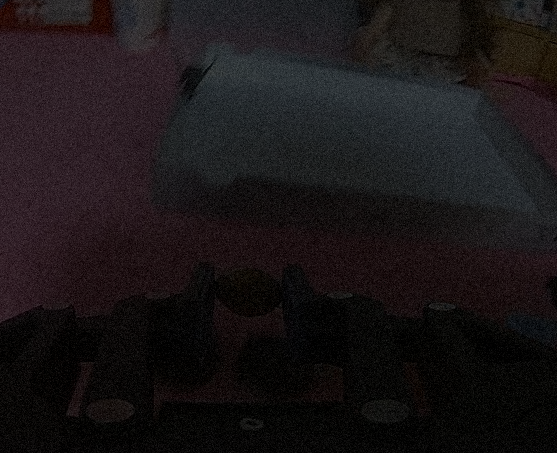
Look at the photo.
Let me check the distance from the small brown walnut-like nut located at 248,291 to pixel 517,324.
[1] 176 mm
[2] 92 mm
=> [1]
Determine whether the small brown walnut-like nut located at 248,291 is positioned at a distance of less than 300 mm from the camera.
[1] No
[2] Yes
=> [2]
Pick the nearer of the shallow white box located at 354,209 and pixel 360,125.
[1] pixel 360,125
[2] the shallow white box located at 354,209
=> [2]
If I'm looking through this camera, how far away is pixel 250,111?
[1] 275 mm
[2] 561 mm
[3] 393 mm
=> [3]
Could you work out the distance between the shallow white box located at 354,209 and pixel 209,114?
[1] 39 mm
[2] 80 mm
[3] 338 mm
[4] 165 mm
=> [4]
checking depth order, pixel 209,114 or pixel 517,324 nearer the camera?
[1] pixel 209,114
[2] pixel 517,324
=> [2]
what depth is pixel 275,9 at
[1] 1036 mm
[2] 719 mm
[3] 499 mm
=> [3]
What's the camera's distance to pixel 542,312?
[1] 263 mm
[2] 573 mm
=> [1]
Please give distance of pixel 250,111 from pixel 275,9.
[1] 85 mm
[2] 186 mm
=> [2]
